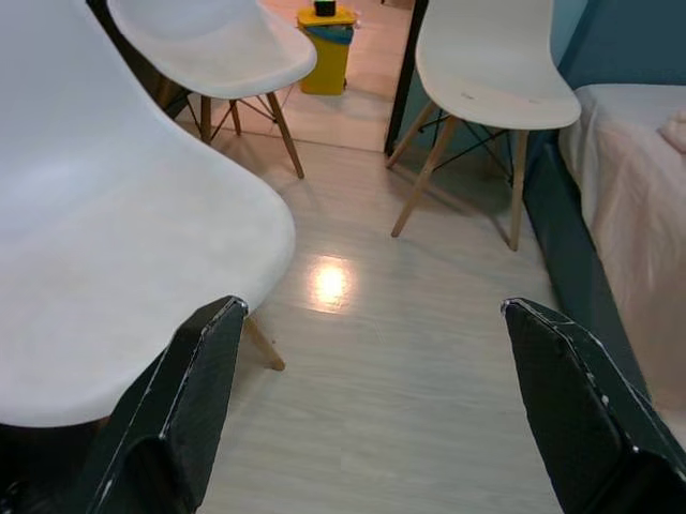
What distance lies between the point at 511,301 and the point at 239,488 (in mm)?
826

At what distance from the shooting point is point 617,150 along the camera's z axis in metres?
0.94

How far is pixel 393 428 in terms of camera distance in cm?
87.0

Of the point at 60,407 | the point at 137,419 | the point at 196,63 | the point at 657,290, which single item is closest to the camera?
the point at 137,419

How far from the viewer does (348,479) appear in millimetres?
812

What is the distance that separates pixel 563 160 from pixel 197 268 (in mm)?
1030

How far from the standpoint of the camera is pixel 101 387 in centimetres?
45.8

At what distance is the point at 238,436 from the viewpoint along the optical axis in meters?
0.84

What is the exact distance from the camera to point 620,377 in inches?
2.94

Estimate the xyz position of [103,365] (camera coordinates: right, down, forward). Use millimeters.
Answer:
(-264, 120, 475)

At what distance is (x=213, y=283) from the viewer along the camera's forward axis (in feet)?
1.89

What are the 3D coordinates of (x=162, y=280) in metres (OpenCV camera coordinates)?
(-0.239, 0.031, 0.572)

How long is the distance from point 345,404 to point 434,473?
0.21 m

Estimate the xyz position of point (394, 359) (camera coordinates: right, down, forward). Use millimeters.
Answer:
(110, 229, 971)

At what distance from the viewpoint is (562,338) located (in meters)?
0.09

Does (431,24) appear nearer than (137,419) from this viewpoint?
No

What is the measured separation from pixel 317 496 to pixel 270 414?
173 mm

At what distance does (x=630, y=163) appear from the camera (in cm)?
90.2

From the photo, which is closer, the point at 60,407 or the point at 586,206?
the point at 60,407

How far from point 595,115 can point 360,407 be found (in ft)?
2.91

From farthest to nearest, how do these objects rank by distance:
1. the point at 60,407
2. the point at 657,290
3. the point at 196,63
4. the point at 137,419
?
the point at 196,63 > the point at 657,290 > the point at 60,407 > the point at 137,419

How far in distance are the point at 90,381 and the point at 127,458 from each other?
1.547 ft
